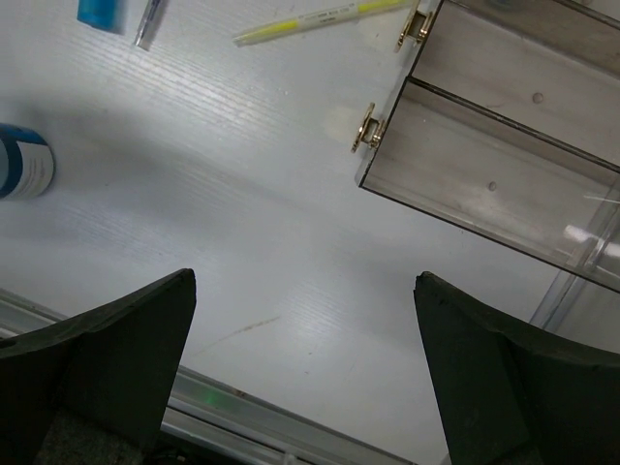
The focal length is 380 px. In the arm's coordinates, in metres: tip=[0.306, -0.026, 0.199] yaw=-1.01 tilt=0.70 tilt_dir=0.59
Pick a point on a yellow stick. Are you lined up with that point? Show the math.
Yellow stick: at (320, 17)
Going straight down, the gripper lands at: (317, 214)
Error right in the image ≈ 0.001 m
Error up in the image ≈ 0.159 m
Image right, in the arm's axes = (cos(yaw), sin(yaw)) = (cos(-1.01), sin(-1.01)) = (0.532, -0.847)
Image up, in the arm's axes = (-sin(yaw), cos(yaw)) = (0.847, 0.532)
Move = error right × image right + error up × image up = 0.001 × (0.532, -0.847) + 0.159 × (0.847, 0.532) = (0.135, 0.084) m
New position = tip + move = (0.306, -0.026) + (0.135, 0.084) = (0.441, 0.058) m
Length of the move = √(0.135² + 0.084²) = 0.159 m
Lined up (within 0.02 m)? 0.159 ≥ 0.02, so no
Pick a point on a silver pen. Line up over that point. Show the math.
Silver pen: at (148, 19)
Going straight down, the gripper lands at: (317, 214)
Error right in the image ≈ -0.138 m
Error up in the image ≈ 0.159 m
Image right, in the arm's axes = (cos(yaw), sin(yaw)) = (cos(-1.01), sin(-1.01)) = (0.532, -0.847)
Image up, in the arm's axes = (-sin(yaw), cos(yaw)) = (0.847, 0.532)
Move = error right × image right + error up × image up = -0.138 × (0.532, -0.847) + 0.159 × (0.847, 0.532) = (0.061, 0.201) m
New position = tip + move = (0.306, -0.026) + (0.061, 0.201) = (0.367, 0.175) m
Length of the move = √(0.061² + 0.201²) = 0.210 m
Already lined up (within 0.02 m)? 0.210 ≥ 0.02, so no
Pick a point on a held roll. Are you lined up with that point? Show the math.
Held roll: at (24, 165)
Going straight down, the gripper lands at: (317, 214)
Error right in the image ≈ -0.232 m
Error up in the image ≈ 0.042 m
Image right, in the arm's axes = (cos(yaw), sin(yaw)) = (cos(-1.01), sin(-1.01)) = (0.532, -0.847)
Image up, in the arm's axes = (-sin(yaw), cos(yaw)) = (0.847, 0.532)
Move = error right × image right + error up × image up = -0.232 × (0.532, -0.847) + 0.042 × (0.847, 0.532) = (-0.088, 0.219) m
New position = tip + move = (0.306, -0.026) + (-0.088, 0.219) = (0.218, 0.193) m
Length of the move = √((-0.088)² + 0.219²) = 0.236 m
Lined up (within 0.02 m)? 0.236 ≥ 0.02, so no
